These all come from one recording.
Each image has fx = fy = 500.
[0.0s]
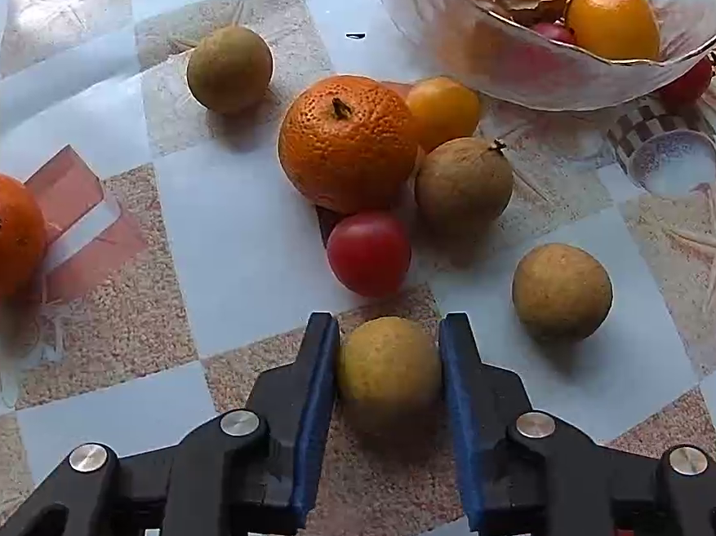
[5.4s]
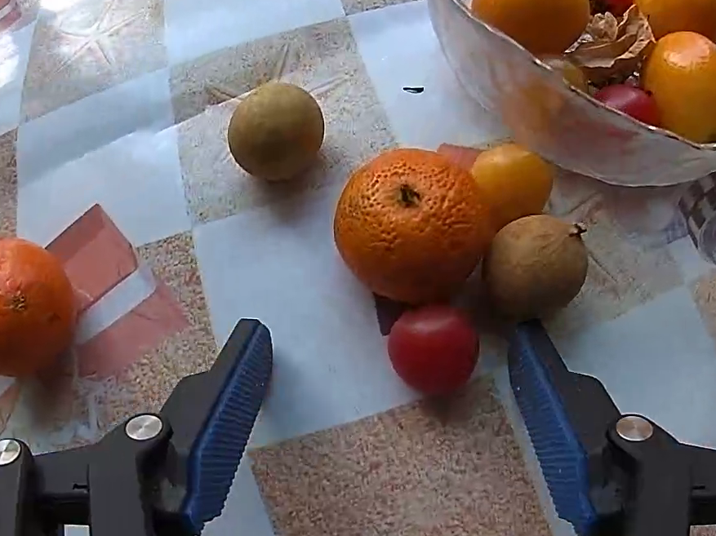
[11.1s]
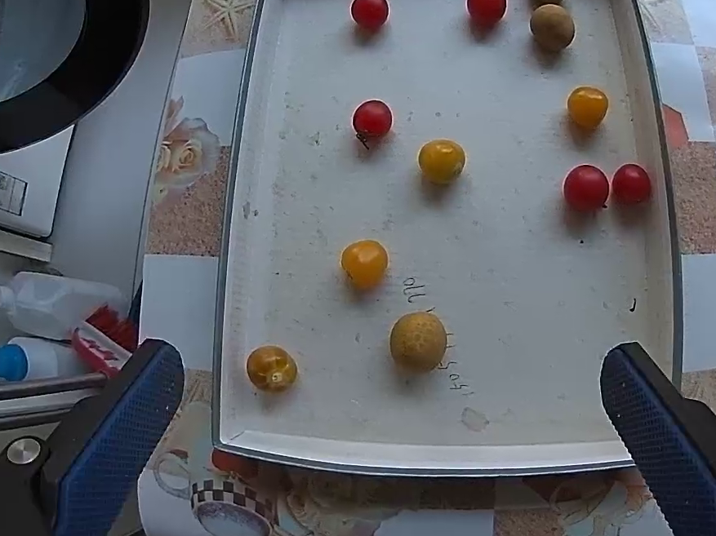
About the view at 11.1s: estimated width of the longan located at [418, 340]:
2.6 cm
